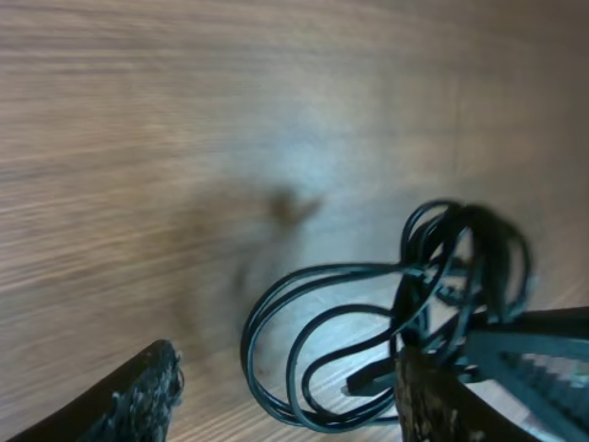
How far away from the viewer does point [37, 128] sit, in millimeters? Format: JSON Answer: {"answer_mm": 191}
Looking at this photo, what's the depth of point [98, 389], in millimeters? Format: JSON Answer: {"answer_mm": 67}
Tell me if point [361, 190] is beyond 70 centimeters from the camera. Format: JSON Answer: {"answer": false}
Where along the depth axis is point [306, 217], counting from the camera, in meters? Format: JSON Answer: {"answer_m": 0.297}
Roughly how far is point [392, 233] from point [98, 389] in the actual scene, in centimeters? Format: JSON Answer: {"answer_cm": 31.6}
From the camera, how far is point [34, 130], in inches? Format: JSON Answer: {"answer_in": 7.5}
